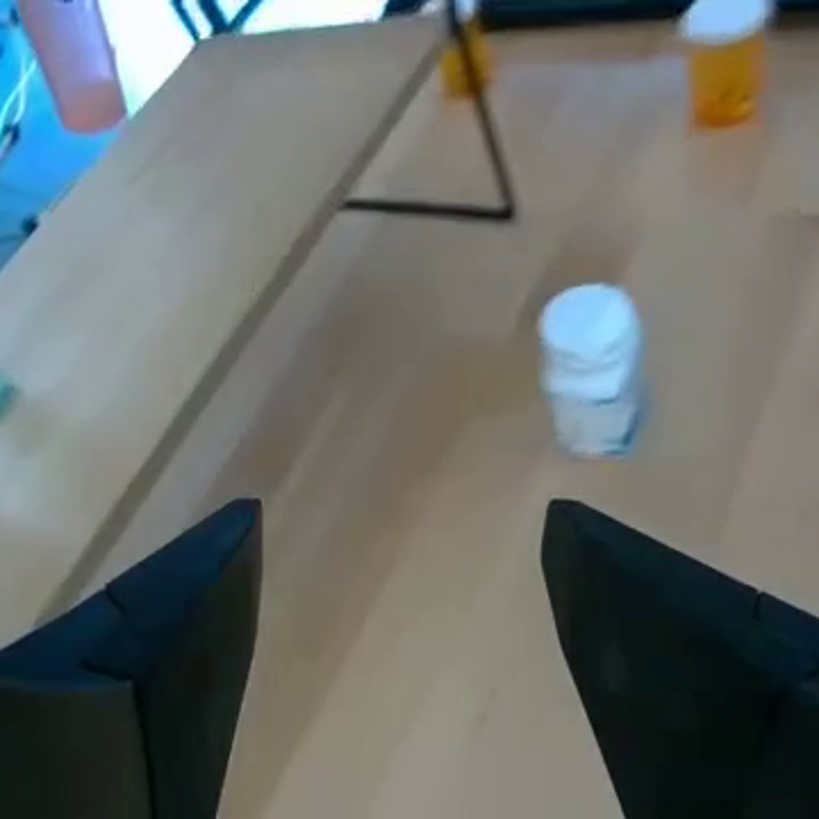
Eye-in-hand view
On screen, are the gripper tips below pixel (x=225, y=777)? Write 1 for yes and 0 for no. 0
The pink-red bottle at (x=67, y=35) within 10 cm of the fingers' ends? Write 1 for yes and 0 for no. 0
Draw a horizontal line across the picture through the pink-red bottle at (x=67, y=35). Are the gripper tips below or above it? below
